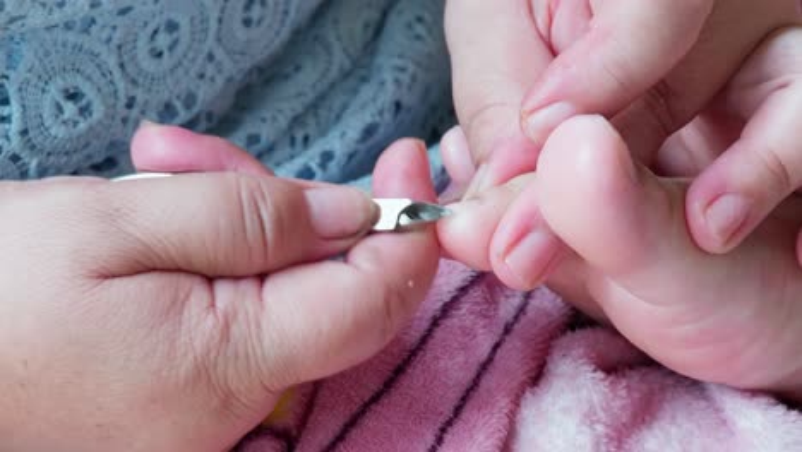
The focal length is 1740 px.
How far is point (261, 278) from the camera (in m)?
0.497
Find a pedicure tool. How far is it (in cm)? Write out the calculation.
Position in the image: (388, 208)
Edges: (113, 180), (446, 214)
Size in the image = sqrt((446 - 113)^2 + (214 - 180)^2) = 335 px
Real size ≈ 9.5 cm
Distance = focal length * real size / size in the image = 1740 * 9.5 / 335 = 49.3 cm
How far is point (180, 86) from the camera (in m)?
0.599
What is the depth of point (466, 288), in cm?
54.7
